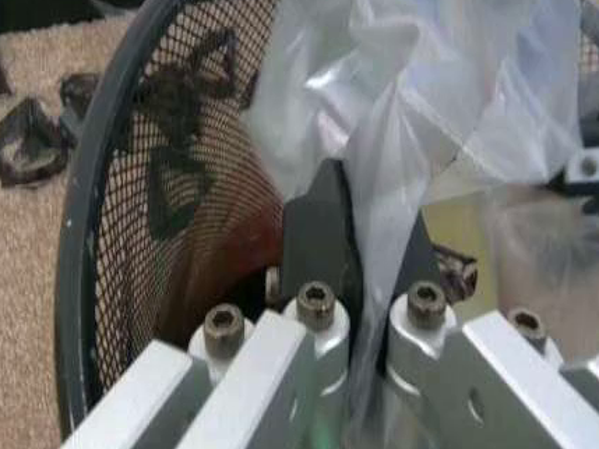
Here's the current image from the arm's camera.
additional distance pixel (9,290) beyond pixel (423,356): 10.2 inches
nearer of pixel (23,423) and pixel (436,314): pixel (436,314)
pixel (37,103) depth: 15.6 inches
line length pixel (423,356) to pixel (23,423): 13.0 inches
pixel (42,280) camera distance: 13.9 inches
viewer distance to pixel (67,28): 16.7 inches
d(pixel (42,280), pixel (9,290)): 0.9 inches
